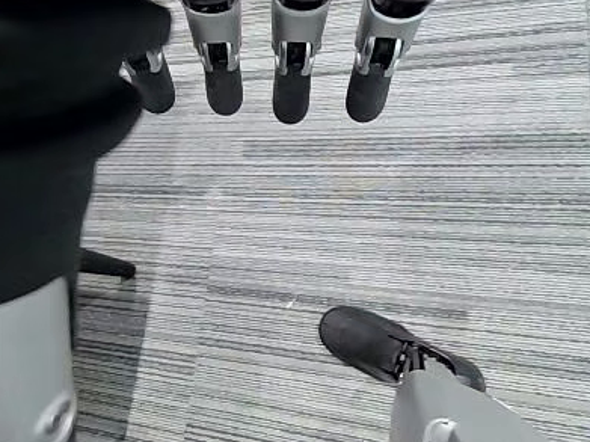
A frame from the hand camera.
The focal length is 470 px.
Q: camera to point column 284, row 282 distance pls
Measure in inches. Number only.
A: 23.5
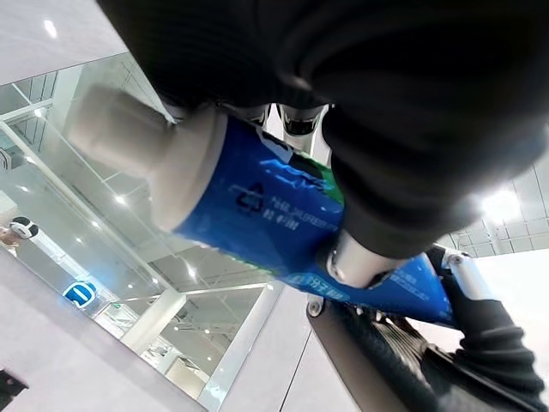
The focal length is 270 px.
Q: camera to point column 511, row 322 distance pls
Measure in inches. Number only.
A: 5.4
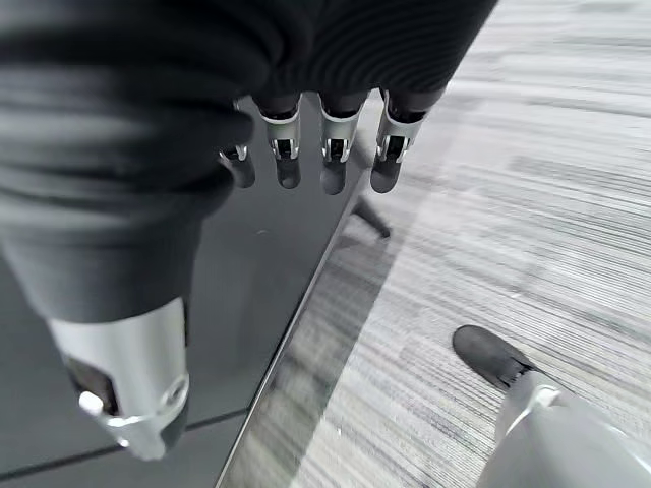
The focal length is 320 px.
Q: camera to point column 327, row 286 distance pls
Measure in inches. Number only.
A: 26.6
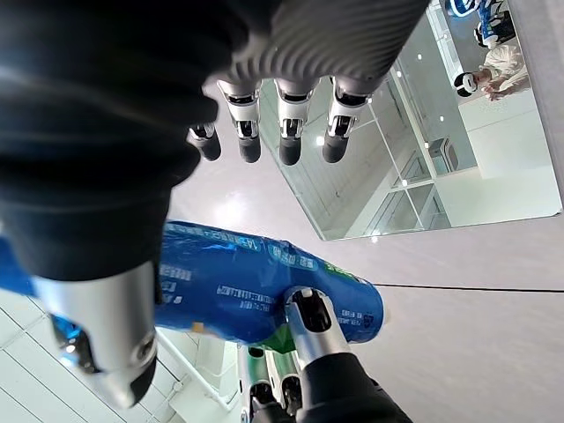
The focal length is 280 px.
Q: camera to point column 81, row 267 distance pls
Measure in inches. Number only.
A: 2.5
